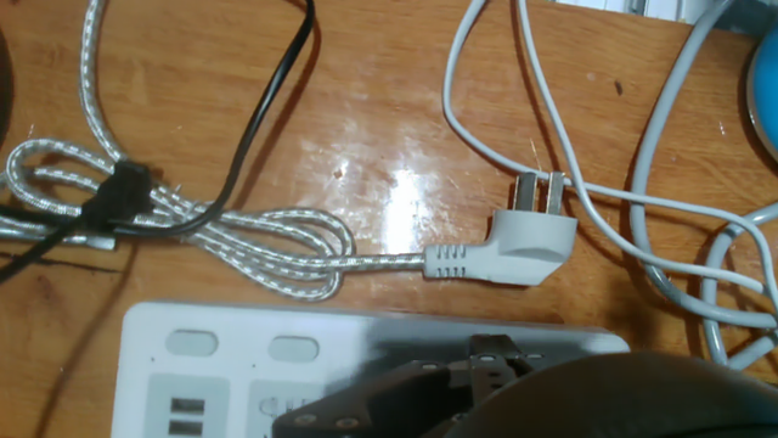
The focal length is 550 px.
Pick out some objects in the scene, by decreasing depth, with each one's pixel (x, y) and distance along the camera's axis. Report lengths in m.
- white cable: [317, 276]; 0.255 m
- white cable: [753, 352]; 0.250 m
- gray cable: [708, 308]; 0.239 m
- white power plug: [524, 246]; 0.234 m
- black cable: [34, 217]; 0.233 m
- white power strip: [185, 370]; 0.229 m
- black cable: [33, 254]; 0.190 m

